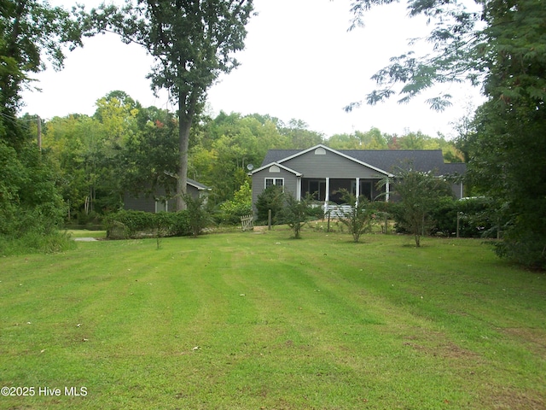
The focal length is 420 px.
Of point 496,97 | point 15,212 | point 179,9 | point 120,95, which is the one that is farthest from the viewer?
point 120,95

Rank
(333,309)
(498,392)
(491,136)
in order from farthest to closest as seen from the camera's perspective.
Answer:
(491,136) → (333,309) → (498,392)

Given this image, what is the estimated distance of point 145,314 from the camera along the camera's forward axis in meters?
5.70

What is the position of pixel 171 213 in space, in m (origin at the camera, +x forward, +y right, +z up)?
(21.98, -5.28, -0.46)

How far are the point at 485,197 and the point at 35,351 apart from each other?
1087cm

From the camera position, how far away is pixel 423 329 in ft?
16.9

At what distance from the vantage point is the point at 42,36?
2084 centimetres

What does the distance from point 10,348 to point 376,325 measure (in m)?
4.11

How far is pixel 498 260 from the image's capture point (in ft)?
36.2

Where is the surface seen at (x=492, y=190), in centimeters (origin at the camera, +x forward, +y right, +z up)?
(1038, 537, 37)

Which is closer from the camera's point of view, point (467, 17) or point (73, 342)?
point (73, 342)

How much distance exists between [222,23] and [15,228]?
18.0 metres

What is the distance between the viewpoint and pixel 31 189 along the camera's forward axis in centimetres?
1566

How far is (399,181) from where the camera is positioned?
16875 millimetres

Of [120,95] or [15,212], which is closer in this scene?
[15,212]

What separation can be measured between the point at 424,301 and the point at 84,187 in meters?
39.3

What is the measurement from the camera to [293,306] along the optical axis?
6203 millimetres

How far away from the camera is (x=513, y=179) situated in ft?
30.4

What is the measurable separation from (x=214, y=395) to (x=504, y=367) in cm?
270

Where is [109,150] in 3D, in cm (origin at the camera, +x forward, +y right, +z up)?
(3675, -1415, 469)

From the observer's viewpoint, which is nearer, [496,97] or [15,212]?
[496,97]

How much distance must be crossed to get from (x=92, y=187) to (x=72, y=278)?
120ft

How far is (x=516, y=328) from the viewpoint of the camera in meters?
5.20
